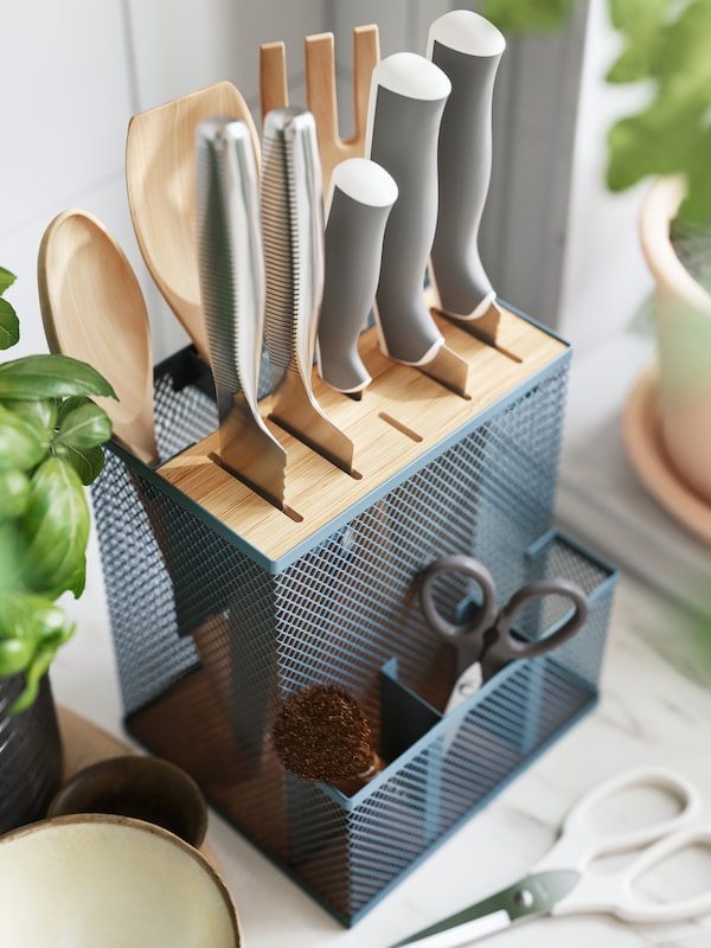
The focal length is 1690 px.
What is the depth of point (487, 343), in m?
0.77
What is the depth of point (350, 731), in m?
0.69
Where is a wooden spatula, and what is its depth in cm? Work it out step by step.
Pixel: (175, 193)
Edge pixels: (183, 96), (199, 352)
Apparent size = √((199 - 183)² + (352 - 96)²) = 256 px
Real size ≈ 10.2 cm
Depth = focal length · real size / apparent size = 1690 · 10.2 / 256 = 67.3 cm
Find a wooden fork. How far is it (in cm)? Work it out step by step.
Pixel: (324, 90)
Edge pixels: (308, 37), (327, 193)
Apparent size = √((327 - 308)² + (193 - 37)²) = 157 px
Real size ≈ 6.6 cm
Depth = focal length · real size / apparent size = 1690 · 6.6 / 157 = 71.0 cm
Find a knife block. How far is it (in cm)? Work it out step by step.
Pixel: (348, 603)
Edge pixels: (230, 817), (510, 309)
Apparent size = √((510 - 230)² + (817 - 309)²) = 580 px
Real size ≈ 26.2 cm
Depth = focal length · real size / apparent size = 1690 · 26.2 / 580 = 76.3 cm
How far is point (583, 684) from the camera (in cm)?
86.7
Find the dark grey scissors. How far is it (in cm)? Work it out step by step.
Pixel: (493, 622)
Edge pixels: (433, 628), (587, 612)
Apparent size = √((587 - 433)² + (628 - 612)²) = 155 px
Real size ≈ 7.1 cm
Depth = focal length · real size / apparent size = 1690 · 7.1 / 155 = 77.4 cm
